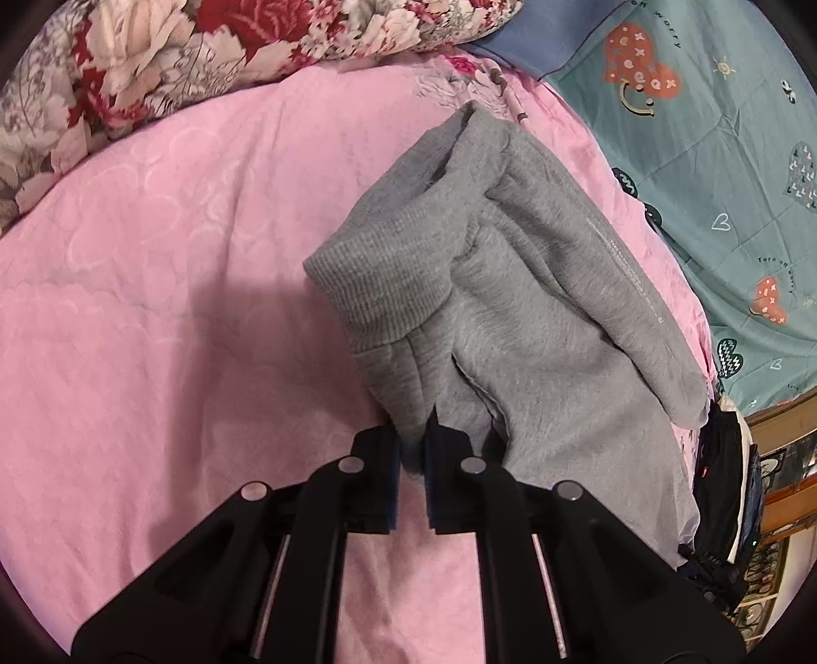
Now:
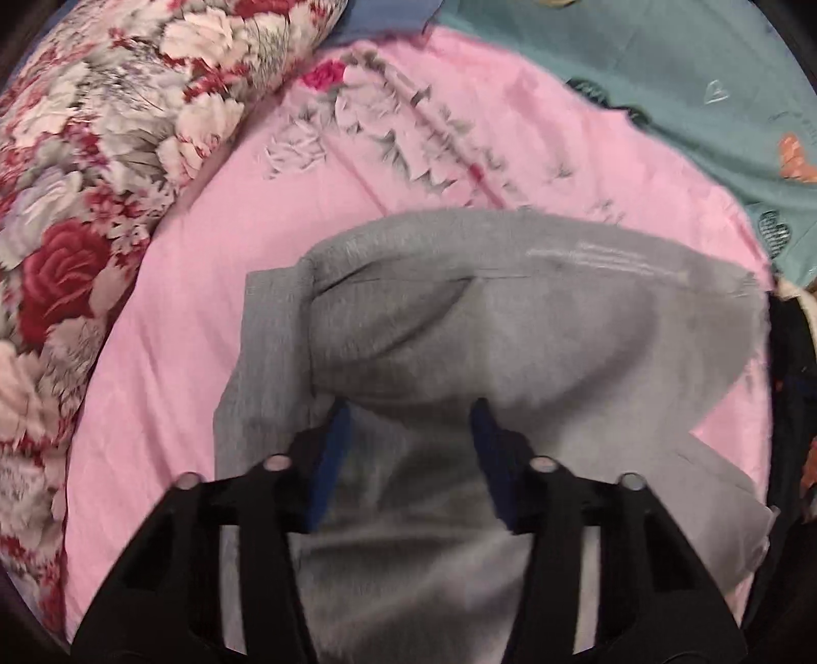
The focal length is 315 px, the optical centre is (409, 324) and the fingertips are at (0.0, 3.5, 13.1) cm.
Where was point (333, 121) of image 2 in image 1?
[466, 93]
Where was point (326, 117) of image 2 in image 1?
[464, 88]
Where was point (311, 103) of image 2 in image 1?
[452, 75]
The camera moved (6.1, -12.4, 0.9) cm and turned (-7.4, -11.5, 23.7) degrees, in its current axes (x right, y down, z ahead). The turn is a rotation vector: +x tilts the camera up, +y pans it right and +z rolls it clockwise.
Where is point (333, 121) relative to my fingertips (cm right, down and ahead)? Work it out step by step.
Match in image 1: (466, 93)
Lens distortion: too large to triangulate
Estimated depth ≈ 22.0 cm
Right of the camera ≈ -6.4 cm
Down from the camera ≈ -17.2 cm
Offset = (right, down, depth) − fingertips = (-6.4, -17.2, 22.0) − (0.0, 3.5, 13.1) = (-6.4, -20.7, 8.9) cm
Would the fingertips close on that exact spot? no
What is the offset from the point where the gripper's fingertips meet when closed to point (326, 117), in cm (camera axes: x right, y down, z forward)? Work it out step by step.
Match in image 1: (464, 88)
Lens distortion: too large to triangulate
Estimated depth ≈ 22.0 cm
Right of the camera ≈ -7.1 cm
Down from the camera ≈ -17.7 cm
Offset = (right, down, depth) − fingertips = (-7.1, -17.7, 22.0) − (0.0, 3.5, 13.1) = (-7.1, -21.2, 8.9) cm
Would the fingertips close on that exact spot? no
